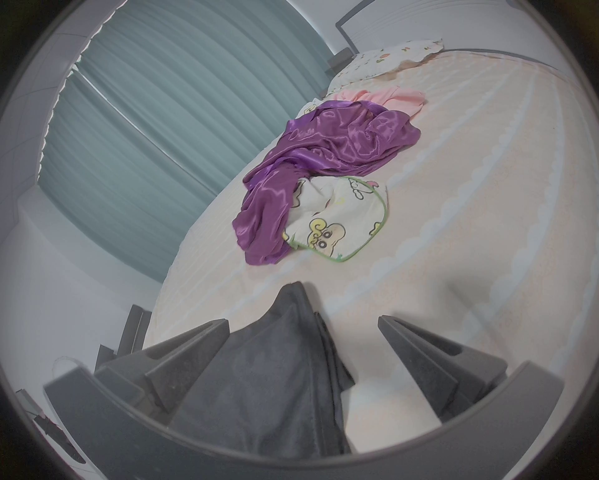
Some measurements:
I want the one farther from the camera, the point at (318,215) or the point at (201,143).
The point at (201,143)

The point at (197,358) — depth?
56 mm

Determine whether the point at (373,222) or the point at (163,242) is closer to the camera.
The point at (373,222)

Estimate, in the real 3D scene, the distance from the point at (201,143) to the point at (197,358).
1617 mm

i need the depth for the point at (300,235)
174 mm

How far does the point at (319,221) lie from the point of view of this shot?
167 mm

